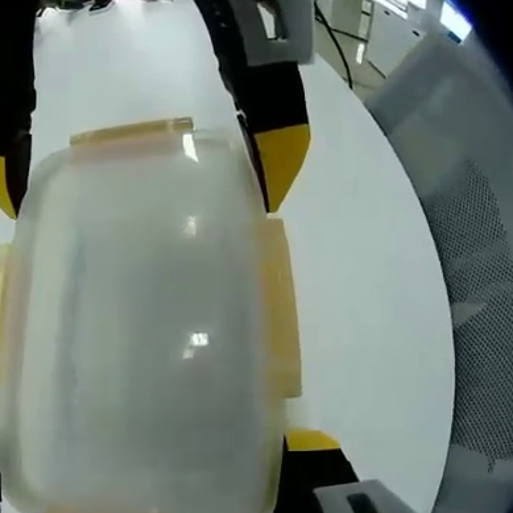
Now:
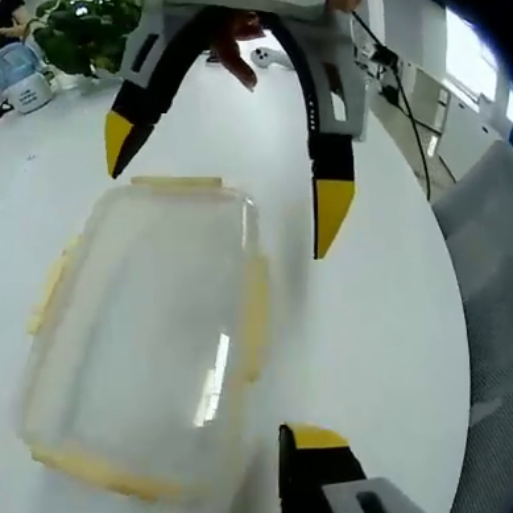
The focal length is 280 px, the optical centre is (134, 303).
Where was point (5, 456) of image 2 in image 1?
out of view
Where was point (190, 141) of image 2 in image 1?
[69, 97]
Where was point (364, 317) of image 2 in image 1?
[299, 247]
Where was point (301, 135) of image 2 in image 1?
[195, 58]
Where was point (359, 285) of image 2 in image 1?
[286, 210]
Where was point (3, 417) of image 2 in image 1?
out of view
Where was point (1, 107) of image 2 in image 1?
out of view
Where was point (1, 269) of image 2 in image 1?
out of view
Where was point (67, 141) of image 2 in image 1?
out of view
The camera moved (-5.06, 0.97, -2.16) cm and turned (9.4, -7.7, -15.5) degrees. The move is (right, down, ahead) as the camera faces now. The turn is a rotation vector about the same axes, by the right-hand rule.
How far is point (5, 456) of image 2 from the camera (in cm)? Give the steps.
Same point in image 1: out of view, so can't triangulate
Depth ≈ 18.1 cm
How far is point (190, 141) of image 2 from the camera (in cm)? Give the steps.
Same point in image 1: (69, 97)
Lens distortion: too large to triangulate
Depth ≈ 31.2 cm
